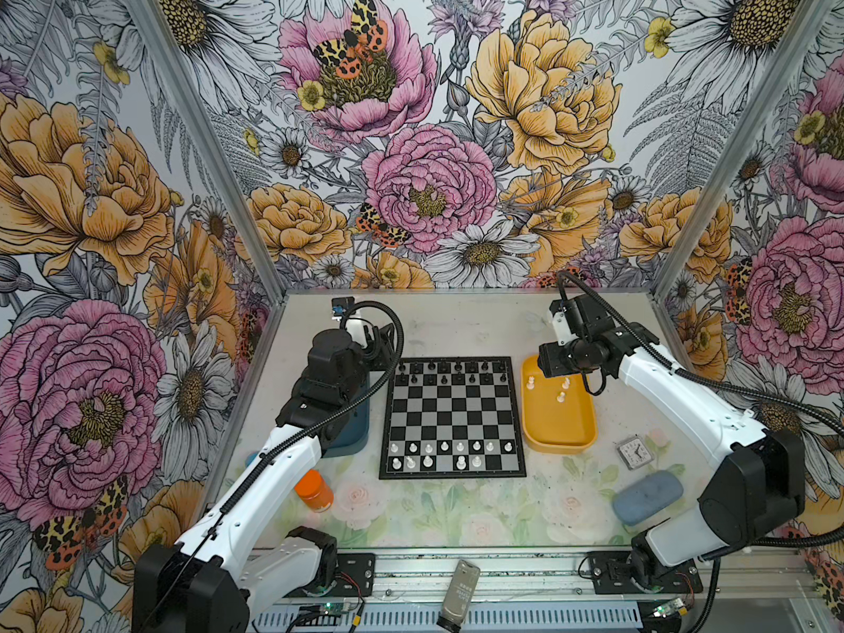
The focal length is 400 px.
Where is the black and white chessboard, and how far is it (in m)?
(462, 421), 0.936 m
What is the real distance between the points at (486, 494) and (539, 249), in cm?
68.1
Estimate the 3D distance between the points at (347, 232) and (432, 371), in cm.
45.4
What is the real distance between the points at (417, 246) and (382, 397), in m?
0.440
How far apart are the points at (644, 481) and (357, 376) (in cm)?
65.9
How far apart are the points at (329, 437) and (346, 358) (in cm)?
11.4
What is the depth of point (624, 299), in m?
1.241
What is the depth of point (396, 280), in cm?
125.8
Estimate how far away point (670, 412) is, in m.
0.526
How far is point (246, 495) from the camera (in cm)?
46.1
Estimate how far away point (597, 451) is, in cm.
91.1
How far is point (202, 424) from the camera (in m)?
0.903
